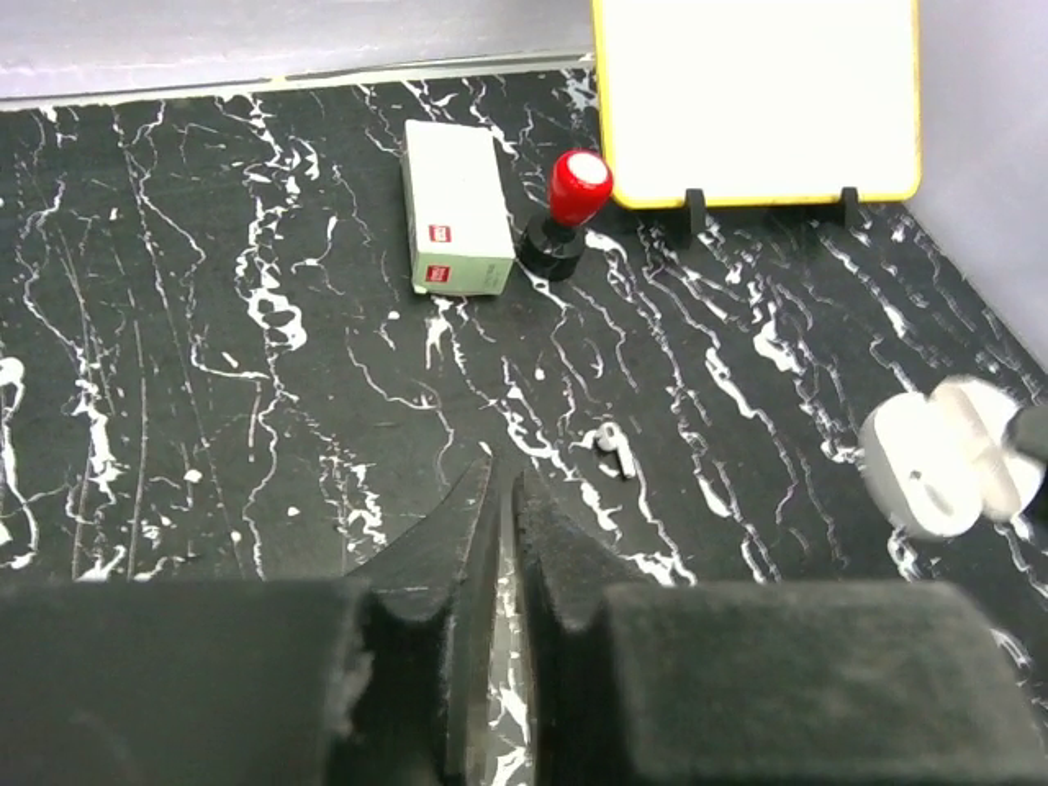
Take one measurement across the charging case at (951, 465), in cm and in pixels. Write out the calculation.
Physical span ≈ 4.4 cm
Edges: (928, 396), (971, 525)
Span in the image = sqrt((971 - 928)^2 + (525 - 396)^2) = 136 px
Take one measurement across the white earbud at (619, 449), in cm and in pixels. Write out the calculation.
Physical span ≈ 3.0 cm
Edges: (600, 428), (636, 468)
Span in the image = sqrt((636 - 600)^2 + (468 - 428)^2) = 54 px
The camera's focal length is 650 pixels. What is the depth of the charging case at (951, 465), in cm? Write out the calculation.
Depth = focal length * physical span / span in the image = 650 * 4.4 / 136 = 21.0 cm
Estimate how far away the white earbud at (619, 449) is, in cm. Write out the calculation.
Depth = focal length * physical span / span in the image = 650 * 3.0 / 54 = 36.1 cm
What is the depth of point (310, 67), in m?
0.451
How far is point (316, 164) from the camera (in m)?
0.409
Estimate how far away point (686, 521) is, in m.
0.354
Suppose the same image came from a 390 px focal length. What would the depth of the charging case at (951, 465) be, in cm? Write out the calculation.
Depth = focal length * physical span / span in the image = 390 * 4.4 / 136 = 12.6 cm
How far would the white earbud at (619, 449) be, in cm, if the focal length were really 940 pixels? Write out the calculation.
Depth = focal length * physical span / span in the image = 940 * 3.0 / 54 = 52.2 cm
